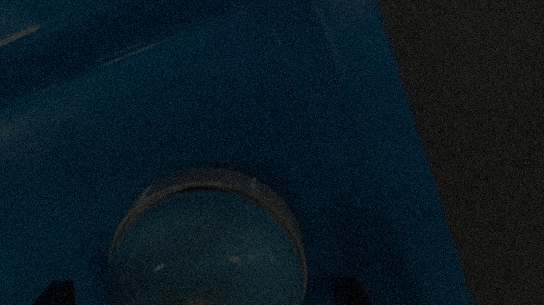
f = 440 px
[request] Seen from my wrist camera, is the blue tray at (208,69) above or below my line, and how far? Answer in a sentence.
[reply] The TCP, moving up or down in the tool frame to center on the blue tray at (208,69), needs to go 80mm up.
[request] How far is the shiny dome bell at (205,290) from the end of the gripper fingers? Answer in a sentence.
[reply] The gap from the gripper tips to the shiny dome bell at (205,290) is around 54mm.
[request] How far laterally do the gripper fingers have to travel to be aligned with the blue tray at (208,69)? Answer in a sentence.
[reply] With respect to the gripper tips, the lateral displacement of the blue tray at (208,69) is 3mm to the right.
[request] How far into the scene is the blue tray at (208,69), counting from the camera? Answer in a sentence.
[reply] Measured from the camera, the blue tray at (208,69) is 138mm away.
